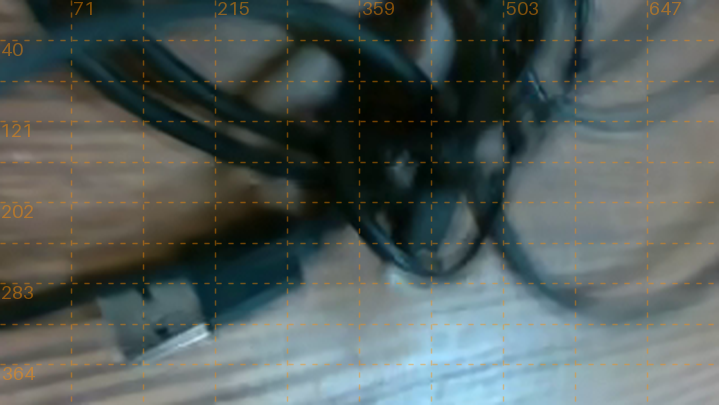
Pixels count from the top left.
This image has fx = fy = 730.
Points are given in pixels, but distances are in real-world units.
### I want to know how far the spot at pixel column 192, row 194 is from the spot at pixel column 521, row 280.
approx. 3.2 inches

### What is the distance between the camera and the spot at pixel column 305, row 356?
approx. 5.5 inches

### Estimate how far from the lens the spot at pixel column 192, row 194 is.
approx. 4.5 inches

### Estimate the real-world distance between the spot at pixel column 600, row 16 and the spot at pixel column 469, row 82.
approx. 1.5 inches

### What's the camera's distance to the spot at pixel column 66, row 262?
approx. 4.3 inches

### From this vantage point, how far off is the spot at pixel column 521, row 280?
approx. 6.5 inches

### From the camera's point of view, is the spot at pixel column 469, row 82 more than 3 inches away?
yes

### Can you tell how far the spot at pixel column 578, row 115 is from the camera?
approx. 6.1 inches

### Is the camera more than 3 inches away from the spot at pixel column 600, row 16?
yes

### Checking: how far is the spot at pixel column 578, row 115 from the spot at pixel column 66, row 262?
approx. 4.1 inches

